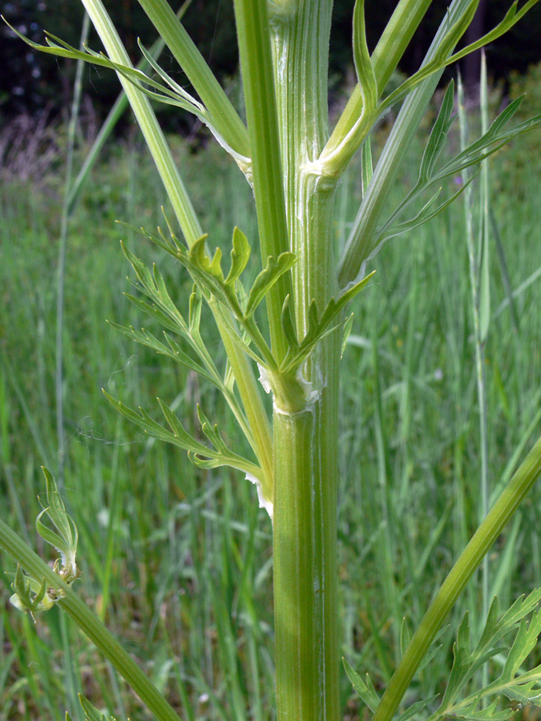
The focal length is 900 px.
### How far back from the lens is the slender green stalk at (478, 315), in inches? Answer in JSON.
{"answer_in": 15.3}

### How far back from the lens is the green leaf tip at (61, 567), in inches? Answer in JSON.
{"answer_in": 10.5}

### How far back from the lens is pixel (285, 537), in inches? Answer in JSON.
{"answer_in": 10.0}

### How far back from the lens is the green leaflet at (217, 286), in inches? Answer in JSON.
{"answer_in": 9.3}

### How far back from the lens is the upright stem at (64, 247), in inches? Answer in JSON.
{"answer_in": 19.2}

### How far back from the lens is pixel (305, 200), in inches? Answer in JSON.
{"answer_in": 9.8}

